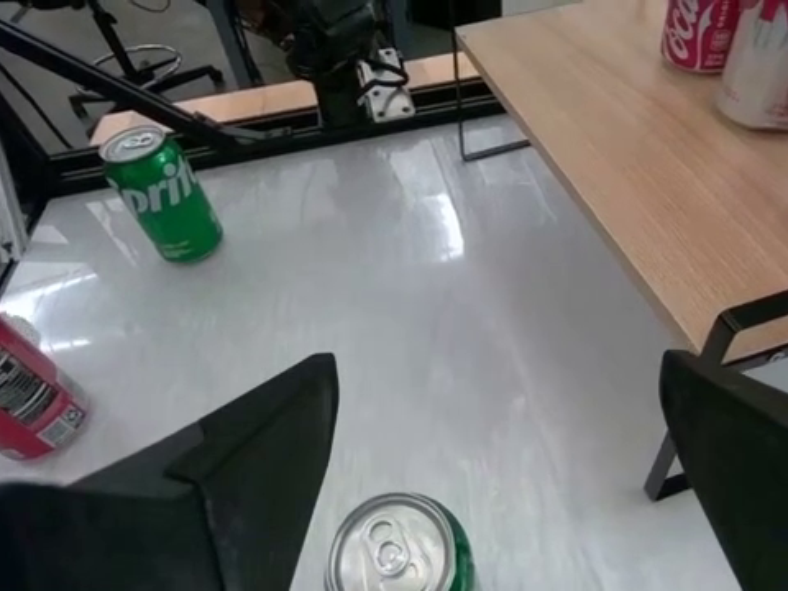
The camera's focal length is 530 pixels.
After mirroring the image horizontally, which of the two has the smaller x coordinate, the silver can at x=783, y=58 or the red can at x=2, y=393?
the silver can

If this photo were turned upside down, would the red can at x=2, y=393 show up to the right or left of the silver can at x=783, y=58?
right

